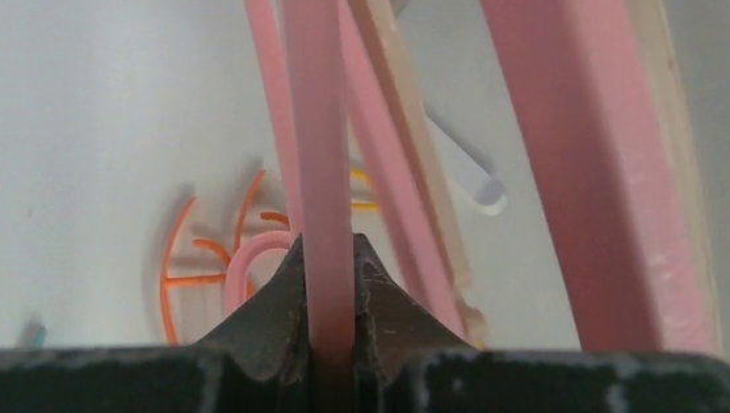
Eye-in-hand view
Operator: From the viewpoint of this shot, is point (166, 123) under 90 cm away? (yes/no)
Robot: Yes
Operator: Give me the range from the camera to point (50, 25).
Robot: 44.6 cm
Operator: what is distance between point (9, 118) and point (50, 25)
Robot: 8.4 cm
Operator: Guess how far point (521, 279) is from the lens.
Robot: 53.5 cm
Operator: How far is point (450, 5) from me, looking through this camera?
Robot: 54.1 cm
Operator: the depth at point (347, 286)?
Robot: 9.1 cm
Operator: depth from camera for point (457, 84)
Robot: 53.5 cm
